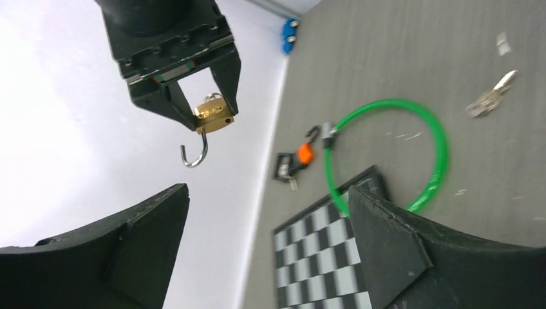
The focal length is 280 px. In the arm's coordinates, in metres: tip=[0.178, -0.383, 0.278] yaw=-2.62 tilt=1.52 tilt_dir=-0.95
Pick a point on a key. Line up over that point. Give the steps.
Key: pixel (488, 101)
Spot straight below the gripper: (520, 248)
Offset right in the picture ≈ 0.037 m (measured parallel to the ground, though from here the point appears left of the landing spot)
Offset up in the picture ≈ 0.149 m
Picture right, in the arm's axes = (cos(yaw), sin(yaw)) = (cos(-2.62), sin(-2.62)) = (-0.867, -0.498)
Picture up, in the arm's axes = (-sin(yaw), cos(yaw)) = (0.498, -0.867)
Move = offset right · picture right + offset up · picture up = 0.037 · (-0.867, -0.498) + 0.149 · (0.498, -0.867) = (0.042, -0.148) m
New position = tip + move = (0.178, -0.383) + (0.042, -0.148) = (0.220, -0.531) m
Distance to move = √(0.042² + (-0.148)²) = 0.154 m
Already lined up (within 0.02 m)? 0.154 ≥ 0.02, so no
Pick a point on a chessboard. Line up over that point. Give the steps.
Chessboard: pixel (319, 275)
Spot straight below the gripper: (520, 248)
Offset right in the picture ≈ -0.271 m
Offset up in the picture ≈ 0.018 m (measured parallel to the ground, though from here the point appears below the landing spot)
Picture right, in the arm's axes = (cos(yaw), sin(yaw)) = (cos(-2.62), sin(-2.62)) = (-0.867, -0.498)
Picture up, in the arm's axes = (-sin(yaw), cos(yaw)) = (0.498, -0.867)
Move = offset right · picture right + offset up · picture up = -0.271 · (-0.867, -0.498) + 0.018 · (0.498, -0.867) = (0.244, 0.119) m
New position = tip + move = (0.178, -0.383) + (0.244, 0.119) = (0.422, -0.264) m
Distance to move = √(0.244² + 0.119²) = 0.271 m
Already lined up (within 0.02 m)? 0.271 ≥ 0.02, so no
